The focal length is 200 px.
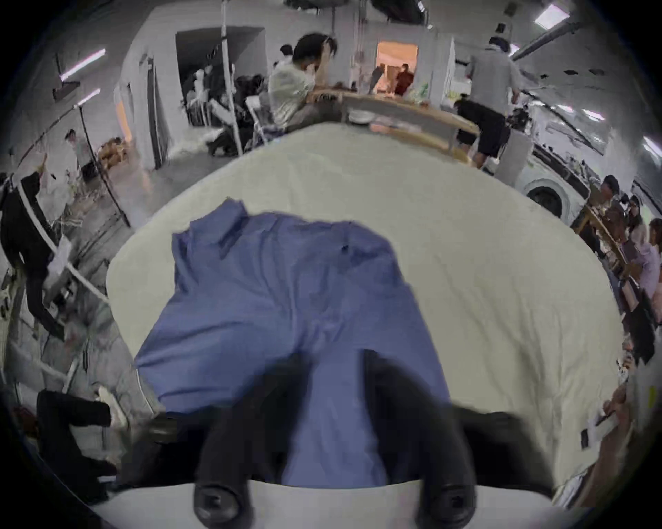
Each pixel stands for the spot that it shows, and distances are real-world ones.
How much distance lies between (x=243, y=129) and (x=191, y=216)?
2.031 metres

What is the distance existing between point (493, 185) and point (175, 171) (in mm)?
3119

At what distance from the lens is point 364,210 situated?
34.7 cm

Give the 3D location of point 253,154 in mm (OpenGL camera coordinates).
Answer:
(-240, 344, -519)

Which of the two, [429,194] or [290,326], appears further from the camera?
[429,194]

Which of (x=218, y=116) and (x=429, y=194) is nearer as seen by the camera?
(x=429, y=194)

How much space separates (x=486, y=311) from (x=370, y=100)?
3.694 ft

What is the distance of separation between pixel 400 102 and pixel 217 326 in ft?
3.652

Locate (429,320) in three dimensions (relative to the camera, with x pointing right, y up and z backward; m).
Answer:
(0.126, -0.071, -0.225)

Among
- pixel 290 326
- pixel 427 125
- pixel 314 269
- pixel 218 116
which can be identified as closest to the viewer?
pixel 290 326

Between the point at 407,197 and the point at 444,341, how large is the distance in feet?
0.992

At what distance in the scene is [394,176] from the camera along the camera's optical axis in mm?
448

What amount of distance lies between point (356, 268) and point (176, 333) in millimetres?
244

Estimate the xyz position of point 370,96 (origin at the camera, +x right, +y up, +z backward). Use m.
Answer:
(0.202, 0.864, -0.748)

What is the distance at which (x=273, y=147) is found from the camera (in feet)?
1.829

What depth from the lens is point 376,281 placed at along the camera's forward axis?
0.809ft

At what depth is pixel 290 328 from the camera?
0.195m

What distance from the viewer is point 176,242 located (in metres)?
0.261

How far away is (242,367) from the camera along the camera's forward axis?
0.156 meters

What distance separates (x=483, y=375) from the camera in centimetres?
17.8

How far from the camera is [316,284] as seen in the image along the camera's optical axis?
235 mm

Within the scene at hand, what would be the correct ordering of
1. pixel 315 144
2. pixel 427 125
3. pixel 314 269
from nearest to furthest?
pixel 314 269 < pixel 315 144 < pixel 427 125

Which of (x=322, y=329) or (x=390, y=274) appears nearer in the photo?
(x=322, y=329)
